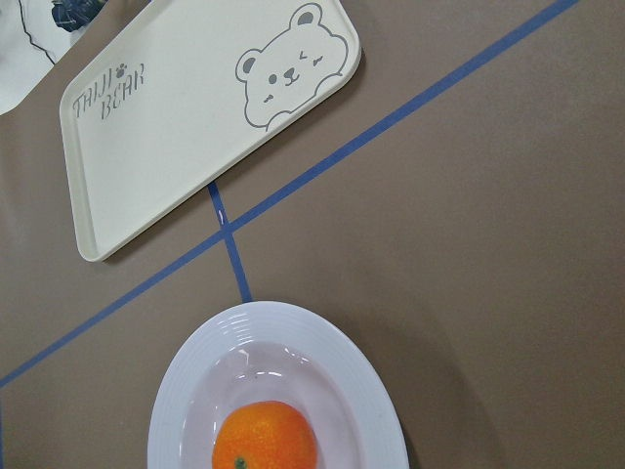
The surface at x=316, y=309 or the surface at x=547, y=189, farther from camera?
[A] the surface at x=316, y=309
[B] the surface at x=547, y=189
[A]
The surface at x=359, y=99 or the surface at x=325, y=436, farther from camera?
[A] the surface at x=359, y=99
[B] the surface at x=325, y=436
[A]
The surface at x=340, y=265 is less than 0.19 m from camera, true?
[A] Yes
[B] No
[B]
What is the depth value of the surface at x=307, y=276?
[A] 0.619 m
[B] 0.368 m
[B]
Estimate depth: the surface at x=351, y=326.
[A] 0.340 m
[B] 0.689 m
[A]
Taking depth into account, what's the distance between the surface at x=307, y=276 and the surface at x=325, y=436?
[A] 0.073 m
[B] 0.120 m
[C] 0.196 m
[B]
